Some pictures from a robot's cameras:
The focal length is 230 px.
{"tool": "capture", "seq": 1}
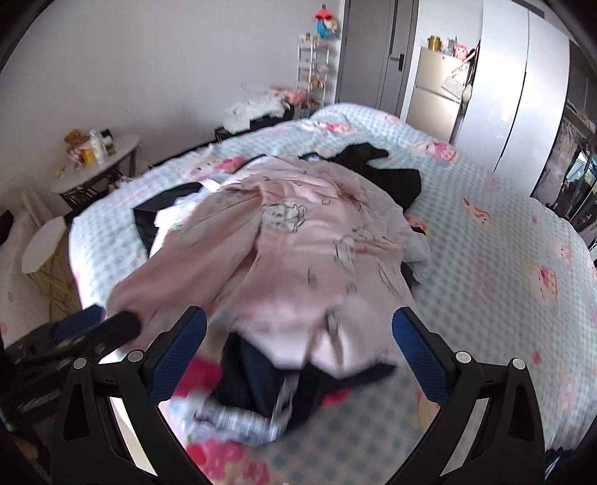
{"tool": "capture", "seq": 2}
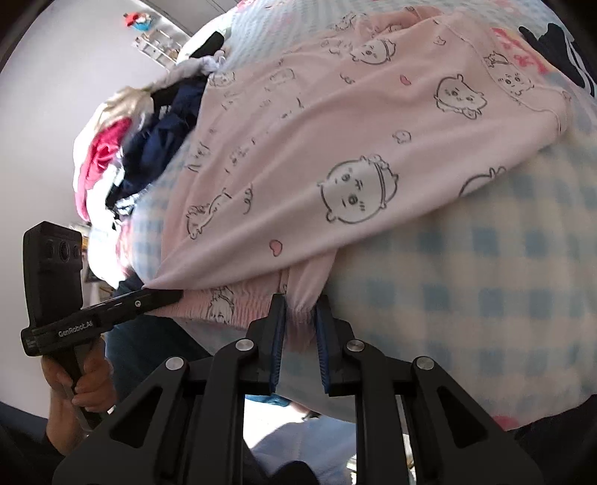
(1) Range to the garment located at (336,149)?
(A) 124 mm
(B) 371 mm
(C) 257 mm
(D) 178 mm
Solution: A
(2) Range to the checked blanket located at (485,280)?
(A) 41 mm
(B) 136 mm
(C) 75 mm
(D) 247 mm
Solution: C
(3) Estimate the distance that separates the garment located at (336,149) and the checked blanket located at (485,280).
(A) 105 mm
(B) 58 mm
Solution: A
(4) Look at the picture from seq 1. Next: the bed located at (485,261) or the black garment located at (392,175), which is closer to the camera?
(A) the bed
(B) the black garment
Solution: A
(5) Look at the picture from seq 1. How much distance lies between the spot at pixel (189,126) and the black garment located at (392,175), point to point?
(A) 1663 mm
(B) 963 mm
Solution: A
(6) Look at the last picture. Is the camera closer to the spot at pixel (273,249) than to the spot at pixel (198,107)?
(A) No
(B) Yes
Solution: B
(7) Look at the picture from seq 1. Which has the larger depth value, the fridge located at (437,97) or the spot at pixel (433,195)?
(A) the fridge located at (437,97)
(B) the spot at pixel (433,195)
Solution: A
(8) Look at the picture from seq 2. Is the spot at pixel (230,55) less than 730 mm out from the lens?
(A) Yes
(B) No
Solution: A
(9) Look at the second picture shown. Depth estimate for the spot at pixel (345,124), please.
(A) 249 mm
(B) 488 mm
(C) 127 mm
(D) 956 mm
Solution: C
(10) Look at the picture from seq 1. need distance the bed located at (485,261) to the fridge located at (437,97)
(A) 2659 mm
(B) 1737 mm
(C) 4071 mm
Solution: B
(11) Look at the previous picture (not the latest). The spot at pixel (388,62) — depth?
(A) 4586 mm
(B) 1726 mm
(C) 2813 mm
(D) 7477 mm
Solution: B
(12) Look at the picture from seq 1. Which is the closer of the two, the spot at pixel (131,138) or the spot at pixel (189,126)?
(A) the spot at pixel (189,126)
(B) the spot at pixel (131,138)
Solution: B
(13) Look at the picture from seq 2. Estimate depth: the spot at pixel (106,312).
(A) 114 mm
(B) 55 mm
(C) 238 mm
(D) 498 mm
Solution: A
